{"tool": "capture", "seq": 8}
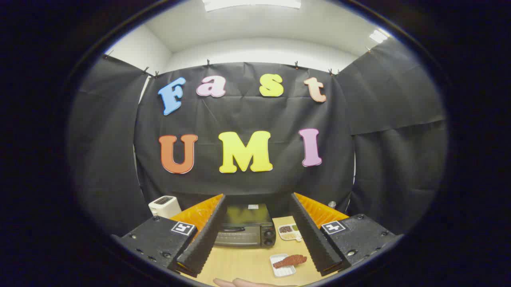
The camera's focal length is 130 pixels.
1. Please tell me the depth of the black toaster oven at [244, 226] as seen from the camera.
38 cm
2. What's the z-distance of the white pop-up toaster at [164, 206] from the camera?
48 cm
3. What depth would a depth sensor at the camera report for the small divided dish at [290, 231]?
51 cm
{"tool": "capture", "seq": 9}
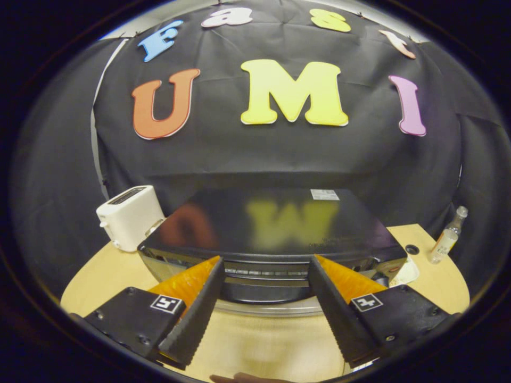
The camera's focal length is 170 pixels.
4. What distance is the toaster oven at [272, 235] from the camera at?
19 cm
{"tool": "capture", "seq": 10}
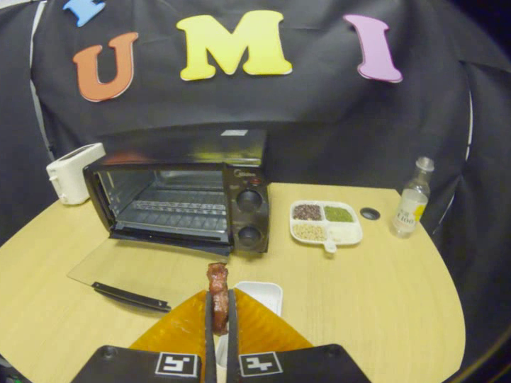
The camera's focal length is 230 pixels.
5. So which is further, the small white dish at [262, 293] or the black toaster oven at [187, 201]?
The black toaster oven
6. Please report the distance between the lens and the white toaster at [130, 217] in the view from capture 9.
38 cm
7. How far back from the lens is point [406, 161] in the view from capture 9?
44 cm
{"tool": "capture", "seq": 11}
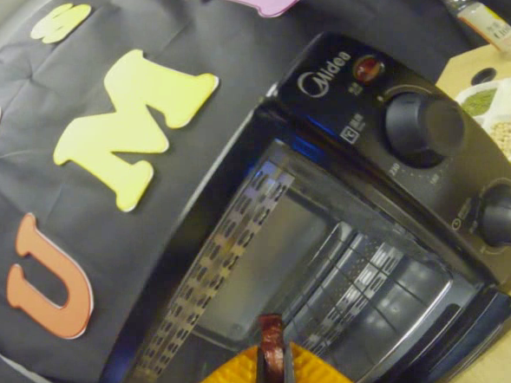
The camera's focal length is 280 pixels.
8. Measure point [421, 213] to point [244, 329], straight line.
30 cm
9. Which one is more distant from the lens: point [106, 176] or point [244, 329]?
Point [106, 176]
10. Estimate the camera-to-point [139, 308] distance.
11 cm
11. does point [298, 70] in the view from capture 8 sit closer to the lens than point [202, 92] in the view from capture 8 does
No
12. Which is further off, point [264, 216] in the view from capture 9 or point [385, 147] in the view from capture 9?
Point [385, 147] in the view from capture 9
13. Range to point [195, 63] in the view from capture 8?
88 cm
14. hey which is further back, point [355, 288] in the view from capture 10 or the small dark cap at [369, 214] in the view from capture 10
The small dark cap at [369, 214] in the view from capture 10
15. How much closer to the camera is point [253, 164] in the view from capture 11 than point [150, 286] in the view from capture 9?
17 cm
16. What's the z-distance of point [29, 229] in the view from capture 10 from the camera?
42 cm
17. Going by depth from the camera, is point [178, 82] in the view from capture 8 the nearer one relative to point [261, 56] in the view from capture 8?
Yes
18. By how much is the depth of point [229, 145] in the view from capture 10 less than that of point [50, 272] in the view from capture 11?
12 cm
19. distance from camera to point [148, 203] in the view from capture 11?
53 cm
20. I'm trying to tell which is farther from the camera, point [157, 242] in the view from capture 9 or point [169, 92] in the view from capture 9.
Point [169, 92] in the view from capture 9
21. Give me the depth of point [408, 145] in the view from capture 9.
42 cm
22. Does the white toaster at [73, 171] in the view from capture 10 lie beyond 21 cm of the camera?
Yes
